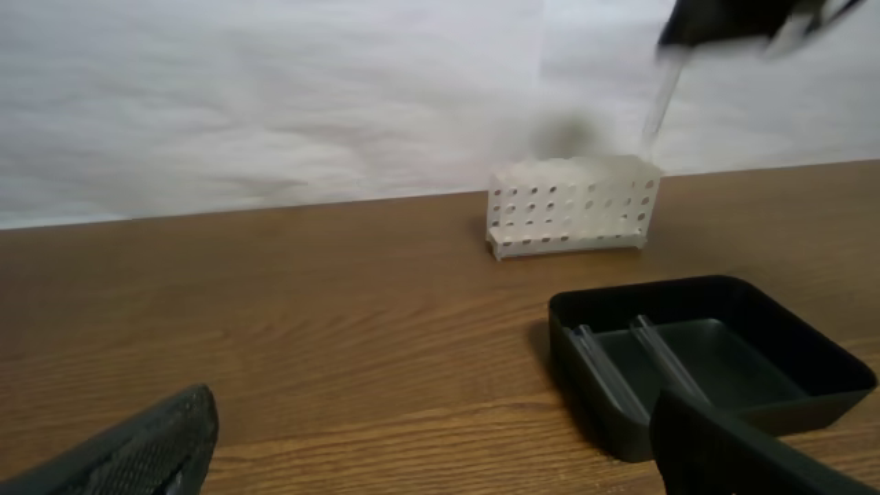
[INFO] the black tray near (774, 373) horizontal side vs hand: right
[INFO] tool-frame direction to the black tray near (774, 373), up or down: down
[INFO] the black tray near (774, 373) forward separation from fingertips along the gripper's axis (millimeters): 199
